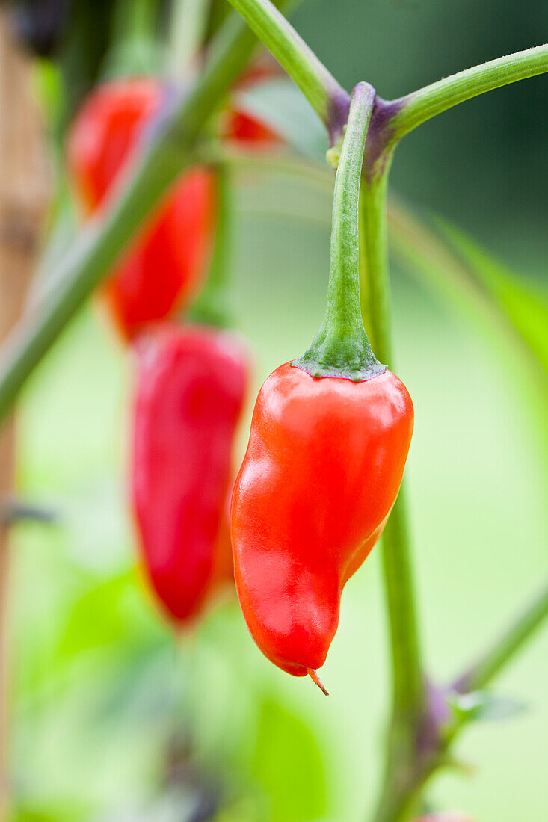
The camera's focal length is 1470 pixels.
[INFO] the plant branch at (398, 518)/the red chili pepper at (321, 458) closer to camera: The red chili pepper
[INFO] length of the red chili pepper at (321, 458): 8.4 cm
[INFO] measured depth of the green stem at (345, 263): 20.5 cm
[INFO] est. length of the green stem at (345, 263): 4.2 cm
